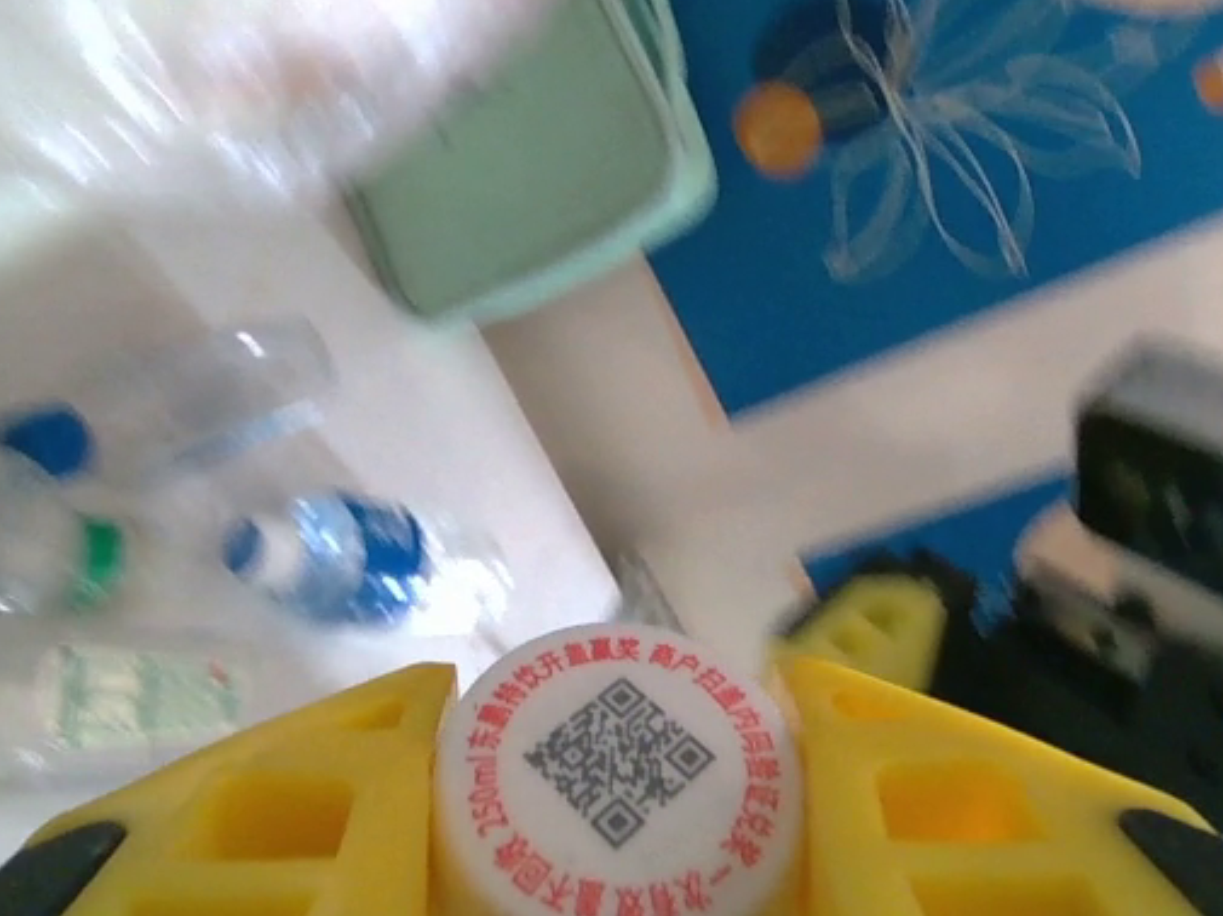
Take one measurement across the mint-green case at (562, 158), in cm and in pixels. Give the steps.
Physical span ≈ 24.9 cm
Edges: (418, 319), (676, 33)
Span in the image = √((676 − 418)² + (319 − 33)²) = 385 px
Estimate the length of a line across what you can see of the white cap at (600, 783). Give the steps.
Physical span ≈ 2.7 cm
Edges: (439, 783), (800, 783)
Span in the image = 800 − 439 = 361 px
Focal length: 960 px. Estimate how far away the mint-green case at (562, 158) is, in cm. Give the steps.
Distance = focal length × physical span / span in the image = 960 × 24.9 / 385 = 62.1 cm
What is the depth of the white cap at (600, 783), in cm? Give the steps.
Distance = focal length × physical span / span in the image = 960 × 2.7 / 361 = 7.2 cm
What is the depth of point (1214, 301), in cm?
63.5
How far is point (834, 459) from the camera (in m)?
0.744
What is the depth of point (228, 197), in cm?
21.4
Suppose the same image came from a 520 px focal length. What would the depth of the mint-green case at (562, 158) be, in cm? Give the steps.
Distance = focal length × physical span / span in the image = 520 × 24.9 / 385 = 33.6 cm
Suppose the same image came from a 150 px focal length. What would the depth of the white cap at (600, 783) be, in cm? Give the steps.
Distance = focal length × physical span / span in the image = 150 × 2.7 / 361 = 1.1 cm
